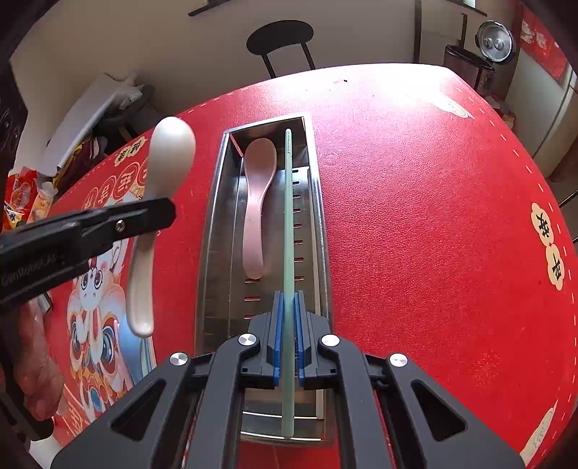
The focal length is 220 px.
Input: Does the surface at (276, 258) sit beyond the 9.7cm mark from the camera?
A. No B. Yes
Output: B
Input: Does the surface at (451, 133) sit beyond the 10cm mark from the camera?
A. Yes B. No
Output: A
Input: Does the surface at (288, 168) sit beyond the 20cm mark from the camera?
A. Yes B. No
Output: B
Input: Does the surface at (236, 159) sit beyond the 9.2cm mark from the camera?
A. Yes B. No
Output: A
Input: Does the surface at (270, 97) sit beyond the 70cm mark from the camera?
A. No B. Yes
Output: A
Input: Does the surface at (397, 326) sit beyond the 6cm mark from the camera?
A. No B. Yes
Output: B
